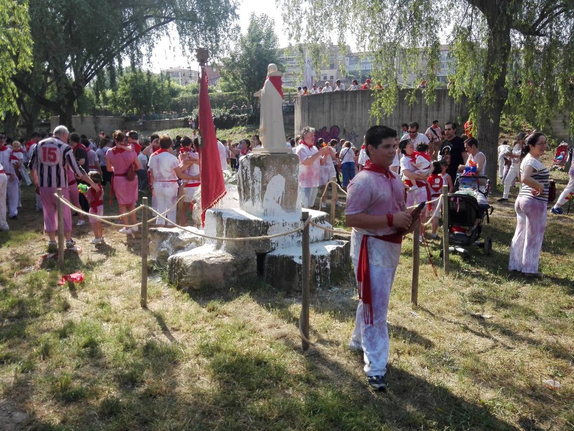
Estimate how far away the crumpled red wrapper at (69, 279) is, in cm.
656.6
